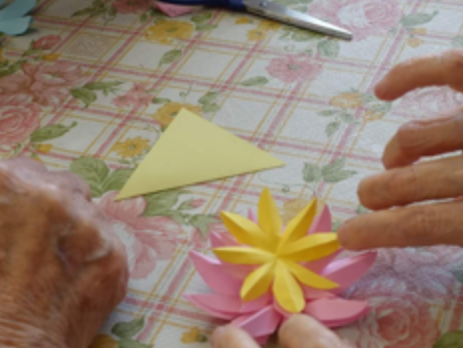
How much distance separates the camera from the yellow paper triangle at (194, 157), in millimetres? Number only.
559

